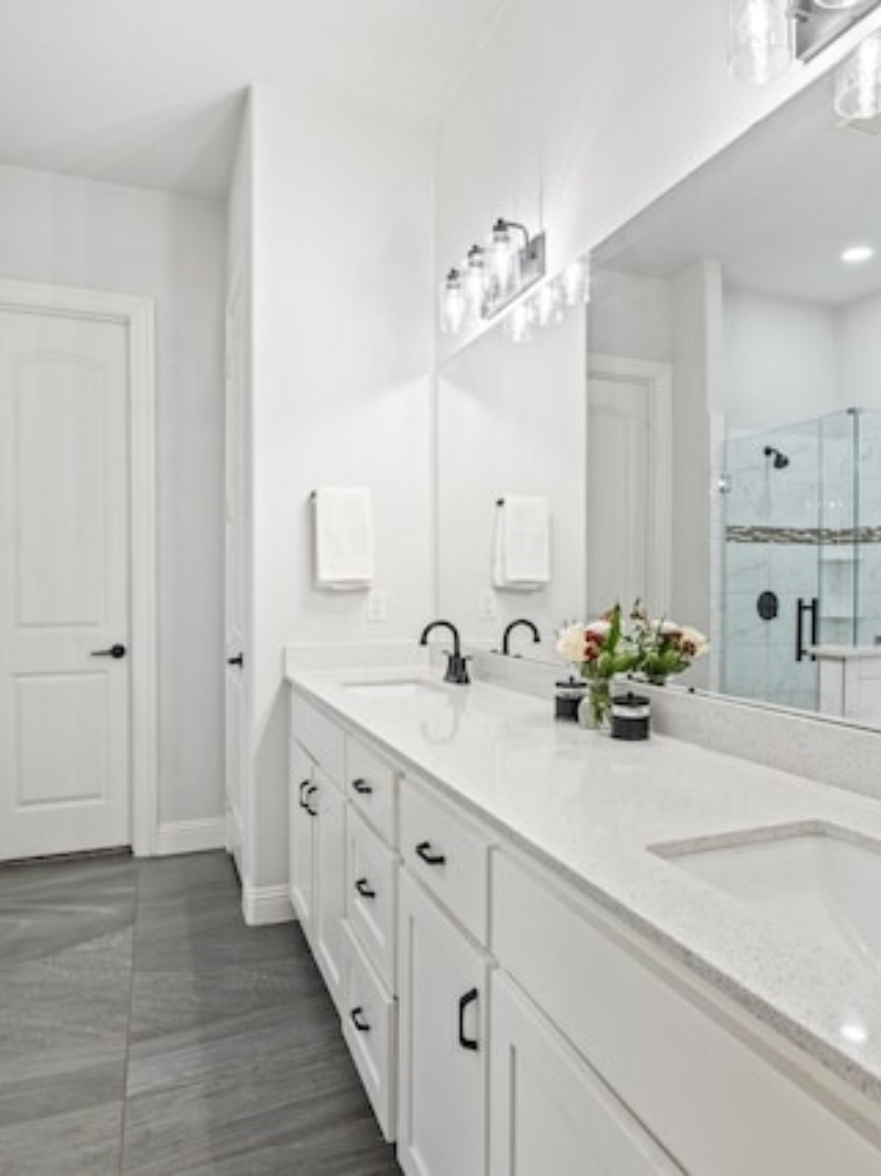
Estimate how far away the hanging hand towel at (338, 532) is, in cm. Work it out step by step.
Opposite edges: (342, 487), (344, 591)
Physical span: about 36.7 cm
Span in pixels = sqrt((344 - 342)^2 + (591 - 487)^2) = 104 px
Focal length: about 840 px
Distance = focal length * physical span / span in pixels = 840 * 36.7 / 104 = 296.4 cm
